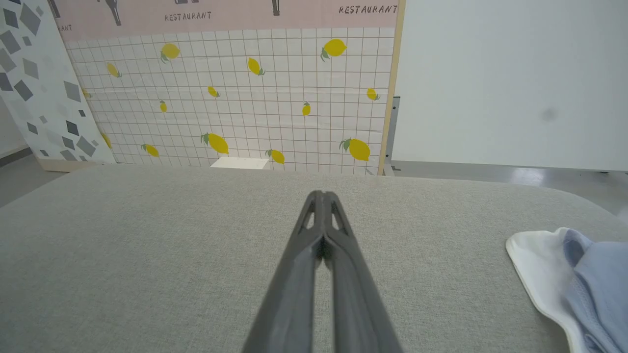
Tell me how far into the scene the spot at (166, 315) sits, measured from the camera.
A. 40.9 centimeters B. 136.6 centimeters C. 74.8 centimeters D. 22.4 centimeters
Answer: D
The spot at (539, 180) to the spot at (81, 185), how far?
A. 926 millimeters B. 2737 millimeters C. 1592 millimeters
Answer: C
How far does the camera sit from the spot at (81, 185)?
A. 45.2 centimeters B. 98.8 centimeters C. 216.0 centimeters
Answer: A
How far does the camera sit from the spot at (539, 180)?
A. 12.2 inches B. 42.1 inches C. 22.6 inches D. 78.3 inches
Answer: B
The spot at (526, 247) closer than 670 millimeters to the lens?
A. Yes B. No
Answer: A
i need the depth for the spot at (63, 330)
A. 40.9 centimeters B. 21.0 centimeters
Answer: B
